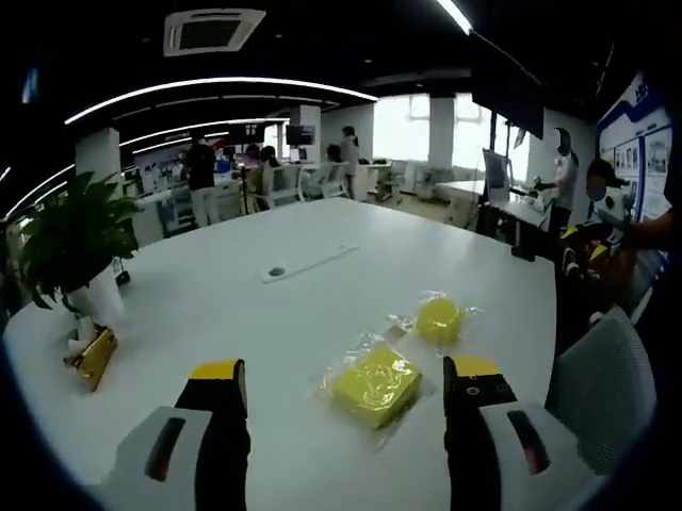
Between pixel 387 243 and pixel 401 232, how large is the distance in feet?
0.378

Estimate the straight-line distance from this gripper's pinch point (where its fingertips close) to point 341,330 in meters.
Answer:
0.246

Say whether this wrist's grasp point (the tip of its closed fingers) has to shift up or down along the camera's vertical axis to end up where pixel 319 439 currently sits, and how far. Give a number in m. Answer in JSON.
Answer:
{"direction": "down", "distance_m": 0.155}

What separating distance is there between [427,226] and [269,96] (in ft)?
18.983

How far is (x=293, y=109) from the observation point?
19.180 ft

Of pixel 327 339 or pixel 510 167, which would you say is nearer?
pixel 327 339

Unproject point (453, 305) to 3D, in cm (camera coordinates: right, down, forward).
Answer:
(18.3, 8.4, 34.6)

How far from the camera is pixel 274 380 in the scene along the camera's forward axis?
262mm

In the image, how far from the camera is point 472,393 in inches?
2.42

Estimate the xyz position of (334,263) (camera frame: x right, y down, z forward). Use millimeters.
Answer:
(-29, 20, 567)

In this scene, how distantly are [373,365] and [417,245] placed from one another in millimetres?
498

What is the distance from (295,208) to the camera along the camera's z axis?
1096mm

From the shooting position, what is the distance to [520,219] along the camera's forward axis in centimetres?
67.5

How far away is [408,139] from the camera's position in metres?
4.906

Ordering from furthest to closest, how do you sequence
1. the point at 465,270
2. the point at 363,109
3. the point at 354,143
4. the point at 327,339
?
the point at 363,109 → the point at 354,143 → the point at 465,270 → the point at 327,339

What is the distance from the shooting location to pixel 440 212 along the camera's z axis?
4.052 m

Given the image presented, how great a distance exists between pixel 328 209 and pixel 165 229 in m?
2.670

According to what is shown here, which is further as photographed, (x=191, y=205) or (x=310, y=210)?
(x=191, y=205)

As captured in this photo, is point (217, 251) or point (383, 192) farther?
point (383, 192)

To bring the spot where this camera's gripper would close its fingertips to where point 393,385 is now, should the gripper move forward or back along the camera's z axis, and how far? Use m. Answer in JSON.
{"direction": "forward", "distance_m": 0.093}

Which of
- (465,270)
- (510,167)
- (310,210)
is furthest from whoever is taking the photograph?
(510,167)

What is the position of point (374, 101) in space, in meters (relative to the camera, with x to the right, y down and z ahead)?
(0.801, -4.245, 5.137)

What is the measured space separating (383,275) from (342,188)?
3008 millimetres

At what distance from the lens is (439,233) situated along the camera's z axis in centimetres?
77.4

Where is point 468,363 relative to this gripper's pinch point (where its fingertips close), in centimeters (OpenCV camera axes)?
(5.8, -0.2, -4.2)

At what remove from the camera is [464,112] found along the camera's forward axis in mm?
3728

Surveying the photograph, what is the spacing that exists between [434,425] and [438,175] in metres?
5.148
